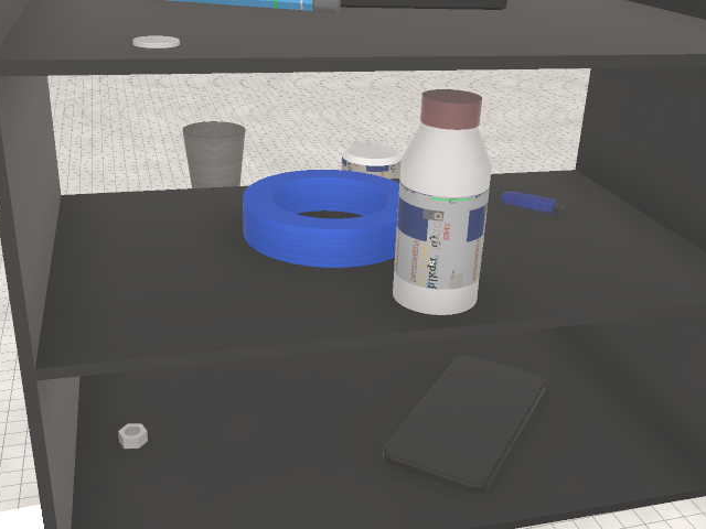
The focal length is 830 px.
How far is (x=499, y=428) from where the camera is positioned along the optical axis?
1.856 feet

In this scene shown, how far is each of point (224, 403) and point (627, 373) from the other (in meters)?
0.301

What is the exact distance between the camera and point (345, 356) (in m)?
0.661

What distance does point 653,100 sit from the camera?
569mm

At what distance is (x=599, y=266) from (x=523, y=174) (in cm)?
17.4

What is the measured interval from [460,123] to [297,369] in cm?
29.6

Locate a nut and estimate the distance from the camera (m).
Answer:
[132,435], 0.543 m

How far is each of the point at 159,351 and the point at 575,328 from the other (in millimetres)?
411

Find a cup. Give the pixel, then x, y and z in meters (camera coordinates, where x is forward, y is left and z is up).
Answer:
(214, 153), at (0.899, 0.149, 0.120)

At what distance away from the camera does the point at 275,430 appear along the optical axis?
1.865 feet

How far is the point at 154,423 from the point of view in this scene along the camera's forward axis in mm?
570

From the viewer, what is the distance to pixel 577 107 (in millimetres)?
1491

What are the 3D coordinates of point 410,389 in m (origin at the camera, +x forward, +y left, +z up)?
(0.620, -0.043, -0.093)

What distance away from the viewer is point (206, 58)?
338 mm

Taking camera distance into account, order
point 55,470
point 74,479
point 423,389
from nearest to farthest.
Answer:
point 55,470
point 74,479
point 423,389

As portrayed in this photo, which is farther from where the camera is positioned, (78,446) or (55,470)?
(78,446)

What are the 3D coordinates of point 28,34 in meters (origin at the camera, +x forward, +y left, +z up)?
(0.371, 0.144, 0.102)

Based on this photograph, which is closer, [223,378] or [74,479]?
[74,479]

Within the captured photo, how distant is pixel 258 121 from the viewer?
1316 mm

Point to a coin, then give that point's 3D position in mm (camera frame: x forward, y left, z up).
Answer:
(156, 42), at (355, 84, 95)
